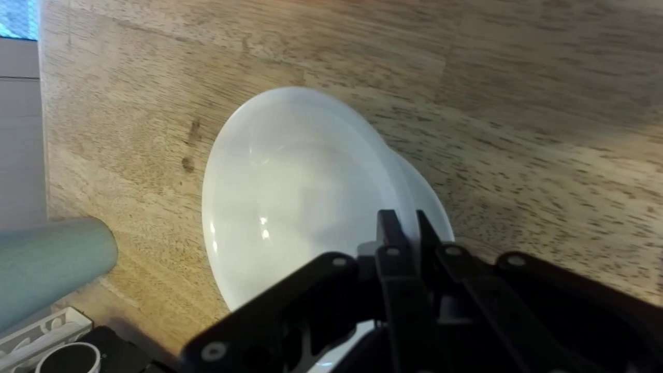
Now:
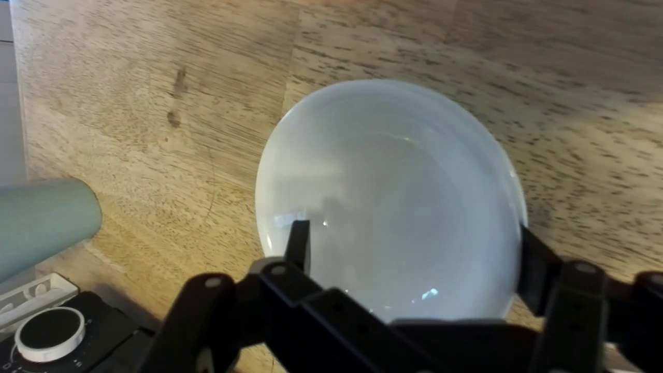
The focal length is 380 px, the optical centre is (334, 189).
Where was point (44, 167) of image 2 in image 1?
[64, 206]
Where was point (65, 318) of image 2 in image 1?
[81, 353]
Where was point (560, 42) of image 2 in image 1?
[537, 104]
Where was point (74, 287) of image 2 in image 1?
[89, 320]
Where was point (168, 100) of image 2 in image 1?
[183, 148]
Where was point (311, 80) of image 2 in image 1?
hidden
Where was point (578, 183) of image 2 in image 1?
[560, 229]
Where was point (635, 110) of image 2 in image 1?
[606, 165]
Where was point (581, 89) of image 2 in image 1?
[557, 145]
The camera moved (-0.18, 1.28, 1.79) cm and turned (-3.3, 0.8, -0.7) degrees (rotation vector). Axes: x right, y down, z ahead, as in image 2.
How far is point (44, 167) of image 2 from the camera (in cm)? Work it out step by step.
Match in image 1: (64, 206)
Lens distortion: small
Without the rotation = (64, 206) rotated by (3.3, -0.8, 0.7) degrees = (56, 181)
Disparity in y = 181 - 167 = 14 px
Pixels from centre = 181 - 189 = -8 px
Depth = (focal length * move down - pixels from centre * move ahead) / disparity = (380 * 1.28 - (-8) * 1.79) / 14 = (486.4 - (-14.32)) / 14 = 500.72 / 14 = 35.8 cm
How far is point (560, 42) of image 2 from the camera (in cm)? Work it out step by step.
Match in image 1: (537, 104)
Lens distortion: small
Without the rotation = (537, 104) rotated by (3.3, -0.8, 0.7) degrees = (534, 84)
Disparity in y = 84 - 42 = 42 px
Pixels from centre = 84 - 189 = -105 px
Depth = (focal length * move down - pixels from centre * move ahead) / disparity = (380 * 1.28 - (-105) * 1.79) / 42 = (486.4 - (-187.95)) / 42 = 674.35 / 42 = 16.1 cm
